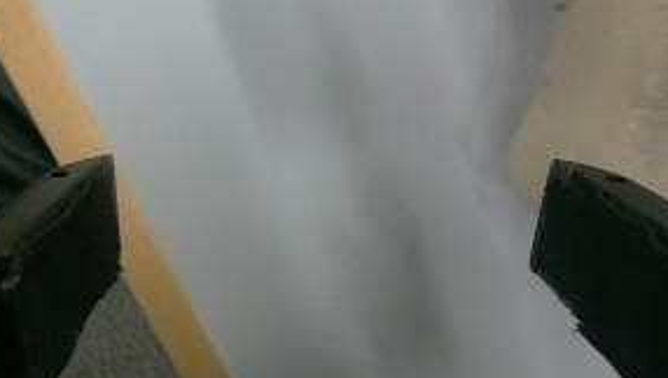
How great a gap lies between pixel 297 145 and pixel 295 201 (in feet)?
0.066

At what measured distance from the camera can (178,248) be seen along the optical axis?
18.0 cm

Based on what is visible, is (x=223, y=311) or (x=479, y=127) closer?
(x=479, y=127)

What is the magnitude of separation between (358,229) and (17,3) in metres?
0.137

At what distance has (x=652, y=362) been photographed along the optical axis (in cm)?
7.4

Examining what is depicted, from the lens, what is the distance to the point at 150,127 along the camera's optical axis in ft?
0.535

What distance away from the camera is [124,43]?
152 millimetres

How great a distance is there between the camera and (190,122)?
0.163 metres

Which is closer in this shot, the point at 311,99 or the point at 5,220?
the point at 5,220

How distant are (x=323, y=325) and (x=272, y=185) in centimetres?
5.9

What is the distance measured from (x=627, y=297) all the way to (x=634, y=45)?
0.240 ft

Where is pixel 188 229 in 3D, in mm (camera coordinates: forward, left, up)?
(178, 52, -15)

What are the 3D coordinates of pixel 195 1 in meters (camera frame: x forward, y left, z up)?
(0.148, 0.042, 0.057)

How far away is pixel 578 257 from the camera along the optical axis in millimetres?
88

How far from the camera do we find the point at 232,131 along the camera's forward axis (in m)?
0.164

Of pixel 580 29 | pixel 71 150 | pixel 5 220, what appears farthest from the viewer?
pixel 71 150

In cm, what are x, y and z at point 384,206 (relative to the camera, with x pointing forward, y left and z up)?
(17.5, -1.6, -0.6)

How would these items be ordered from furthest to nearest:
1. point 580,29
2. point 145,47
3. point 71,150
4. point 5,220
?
point 71,150, point 145,47, point 580,29, point 5,220

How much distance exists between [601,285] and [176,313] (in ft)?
0.510

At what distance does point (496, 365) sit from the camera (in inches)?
7.87

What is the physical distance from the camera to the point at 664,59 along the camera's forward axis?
0.409 ft

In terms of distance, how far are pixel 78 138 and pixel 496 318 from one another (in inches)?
6.41

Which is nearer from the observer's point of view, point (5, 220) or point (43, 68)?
point (5, 220)
